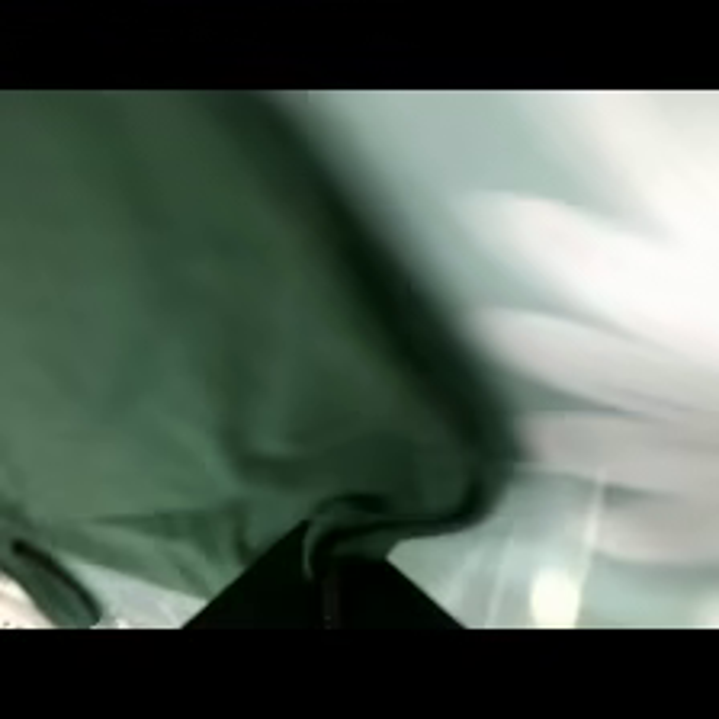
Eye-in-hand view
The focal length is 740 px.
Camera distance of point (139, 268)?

0.171 m

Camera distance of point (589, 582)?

0.168 m

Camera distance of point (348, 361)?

0.160 m

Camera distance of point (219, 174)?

0.145 m

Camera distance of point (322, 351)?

0.161 m

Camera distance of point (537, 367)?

0.136 m

